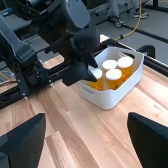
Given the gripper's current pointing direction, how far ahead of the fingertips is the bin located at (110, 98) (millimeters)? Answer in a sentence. Moving straight along its axis, the tool tip reaches the level of the bin located at (110, 98) after 306 mm.
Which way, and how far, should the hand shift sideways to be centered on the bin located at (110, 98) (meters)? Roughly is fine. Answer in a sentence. The lateral offset of the bin located at (110, 98) from the gripper fingertips is 0.09 m right.
